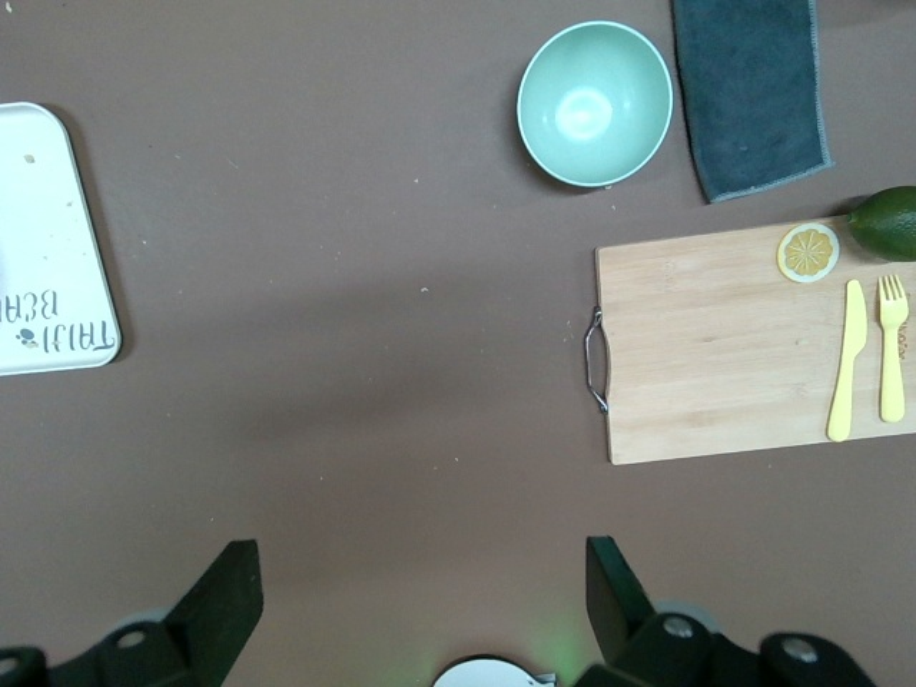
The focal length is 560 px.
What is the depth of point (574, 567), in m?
0.647
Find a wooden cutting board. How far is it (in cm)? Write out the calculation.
Position in the image: (723, 349)
Endpoints: (749, 229), (772, 447)
Span in pixels = √((772 − 749)² + (447 − 229)²) = 219 px
Physical span ≈ 23.5 cm
Distance from the camera = focal length × physical span / span in pixels = 560 × 23.5 / 219 = 60.1 cm
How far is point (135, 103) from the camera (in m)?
0.530
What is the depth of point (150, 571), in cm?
66.4
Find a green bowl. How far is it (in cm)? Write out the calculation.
Position in the image: (596, 99)
Endpoints: (540, 49), (649, 158)
Span in pixels = √((649 − 540)² + (158 − 49)²) = 154 px
Physical span ≈ 13.2 cm
Distance from the camera = focal length × physical span / span in pixels = 560 × 13.2 / 154 = 48.0 cm
